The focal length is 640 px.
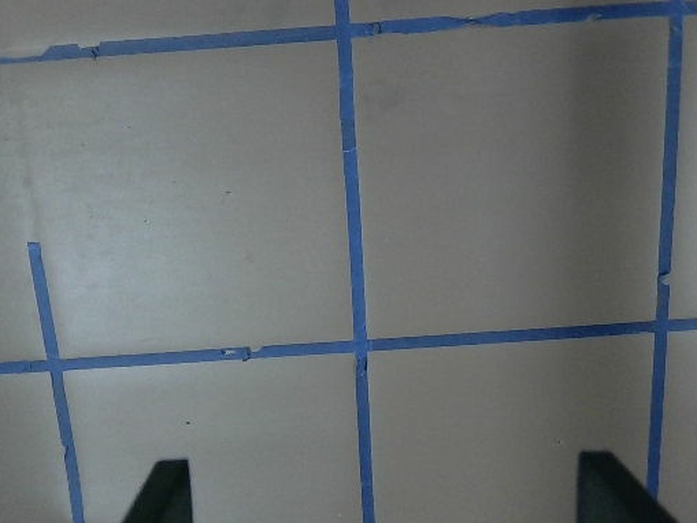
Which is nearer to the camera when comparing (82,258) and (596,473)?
(596,473)

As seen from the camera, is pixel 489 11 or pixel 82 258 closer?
pixel 489 11

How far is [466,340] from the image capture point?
0.51 meters

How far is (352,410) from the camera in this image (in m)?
0.53

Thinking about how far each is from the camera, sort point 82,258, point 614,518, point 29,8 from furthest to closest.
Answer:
point 82,258 → point 29,8 → point 614,518

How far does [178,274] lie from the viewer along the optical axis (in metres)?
0.49

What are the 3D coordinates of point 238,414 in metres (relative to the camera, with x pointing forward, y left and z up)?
(0.525, 0.090, -0.125)

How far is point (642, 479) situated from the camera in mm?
548

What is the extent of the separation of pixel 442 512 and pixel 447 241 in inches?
9.36

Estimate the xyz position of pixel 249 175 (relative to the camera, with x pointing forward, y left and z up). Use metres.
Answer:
(0.475, 0.074, 0.064)

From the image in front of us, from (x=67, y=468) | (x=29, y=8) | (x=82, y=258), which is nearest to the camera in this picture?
(x=29, y=8)

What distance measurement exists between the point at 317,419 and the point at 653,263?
29.4cm

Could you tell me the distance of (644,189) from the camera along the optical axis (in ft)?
1.59

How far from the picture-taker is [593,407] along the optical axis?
0.53m

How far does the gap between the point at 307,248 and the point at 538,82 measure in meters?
0.21

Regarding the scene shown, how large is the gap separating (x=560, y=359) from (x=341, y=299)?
0.601ft

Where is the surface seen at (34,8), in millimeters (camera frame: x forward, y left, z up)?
(441, 223, 180)

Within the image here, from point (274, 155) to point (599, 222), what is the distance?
0.25 meters

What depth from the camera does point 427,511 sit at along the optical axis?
0.55 meters

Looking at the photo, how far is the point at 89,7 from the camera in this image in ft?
1.45

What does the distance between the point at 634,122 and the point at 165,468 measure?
0.44 m

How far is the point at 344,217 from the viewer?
48.5 centimetres

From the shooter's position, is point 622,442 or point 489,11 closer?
point 489,11
